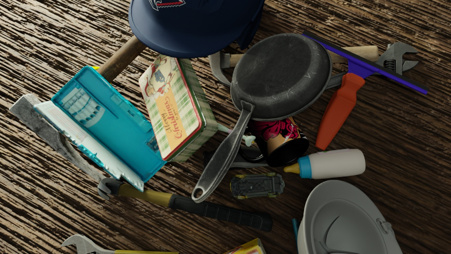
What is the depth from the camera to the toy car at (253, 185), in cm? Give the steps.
Edges: (230, 187), (284, 184)
Real span across the view ≈ 10.6 cm
Span in pixels = √((284 − 230)² + (187 − 184)²) = 54 px
Focal length ≈ 320 px
Depth = focal length × real span / span in pixels = 320 × 10.6 / 54 = 62.8 cm
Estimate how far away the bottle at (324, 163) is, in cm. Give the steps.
Edges: (283, 169), (365, 160)
Real span across the view ≈ 15.5 cm
Span in pixels = √((365 − 283)² + (169 − 160)²) = 82 px
Depth = focal length × real span / span in pixels = 320 × 15.5 / 82 = 60.5 cm
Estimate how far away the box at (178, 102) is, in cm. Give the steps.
Edges: (160, 54), (191, 155)
Real span across the view ≈ 19.5 cm
Span in pixels = √((191 − 160)² + (155 − 54)²) = 106 px
Depth = focal length × real span / span in pixels = 320 × 19.5 / 106 = 58.9 cm
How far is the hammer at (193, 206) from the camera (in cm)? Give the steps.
Edges: (98, 186), (272, 221)
Real span across the view ≈ 33.5 cm
Span in pixels = √((272 − 98)² + (221 − 186)²) = 177 px
Depth = focal length × real span / span in pixels = 320 × 33.5 / 177 = 60.6 cm
